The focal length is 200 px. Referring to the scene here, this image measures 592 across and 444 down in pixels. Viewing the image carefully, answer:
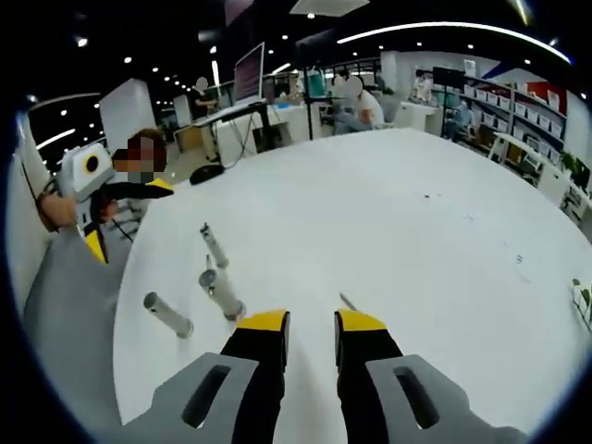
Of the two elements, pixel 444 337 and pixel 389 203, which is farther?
pixel 389 203

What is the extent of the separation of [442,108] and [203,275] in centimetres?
420.8

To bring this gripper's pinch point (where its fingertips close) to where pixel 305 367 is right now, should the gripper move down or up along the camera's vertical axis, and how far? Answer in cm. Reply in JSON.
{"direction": "down", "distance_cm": 6.3}

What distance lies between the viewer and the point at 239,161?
58.3 cm

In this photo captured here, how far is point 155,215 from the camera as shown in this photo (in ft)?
1.26

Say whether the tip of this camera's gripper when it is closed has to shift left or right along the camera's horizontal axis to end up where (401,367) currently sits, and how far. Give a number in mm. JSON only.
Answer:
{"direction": "right", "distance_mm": 30}

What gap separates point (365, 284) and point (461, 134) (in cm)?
419.9

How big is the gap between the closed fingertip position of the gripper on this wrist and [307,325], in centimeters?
5.9

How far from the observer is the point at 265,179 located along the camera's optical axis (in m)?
0.44

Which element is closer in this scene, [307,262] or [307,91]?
[307,262]

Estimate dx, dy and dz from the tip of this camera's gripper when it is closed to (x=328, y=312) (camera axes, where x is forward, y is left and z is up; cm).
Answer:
(5.7, -1.9, -2.5)

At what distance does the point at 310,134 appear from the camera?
187.3 centimetres

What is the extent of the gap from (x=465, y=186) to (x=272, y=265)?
0.46m

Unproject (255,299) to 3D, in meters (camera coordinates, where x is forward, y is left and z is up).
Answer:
(0.201, 0.055, -0.081)

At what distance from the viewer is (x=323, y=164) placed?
478 millimetres

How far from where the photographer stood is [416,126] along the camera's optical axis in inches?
102.99

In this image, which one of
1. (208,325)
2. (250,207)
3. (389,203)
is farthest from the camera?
(250,207)

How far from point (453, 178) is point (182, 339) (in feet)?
1.99

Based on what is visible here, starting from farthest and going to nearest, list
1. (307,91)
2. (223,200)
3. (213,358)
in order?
1. (307,91)
2. (223,200)
3. (213,358)

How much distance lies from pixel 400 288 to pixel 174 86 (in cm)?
608.0

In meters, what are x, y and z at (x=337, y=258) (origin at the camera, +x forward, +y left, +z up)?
(0.237, -0.039, -0.041)

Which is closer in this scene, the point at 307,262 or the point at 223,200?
the point at 307,262

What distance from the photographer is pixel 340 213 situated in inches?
12.13

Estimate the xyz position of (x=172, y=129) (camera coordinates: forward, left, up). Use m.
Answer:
(3.891, 3.562, 2.587)

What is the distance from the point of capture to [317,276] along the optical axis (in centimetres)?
21.9

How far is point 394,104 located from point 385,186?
2405 mm

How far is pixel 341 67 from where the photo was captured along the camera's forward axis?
14.325 feet
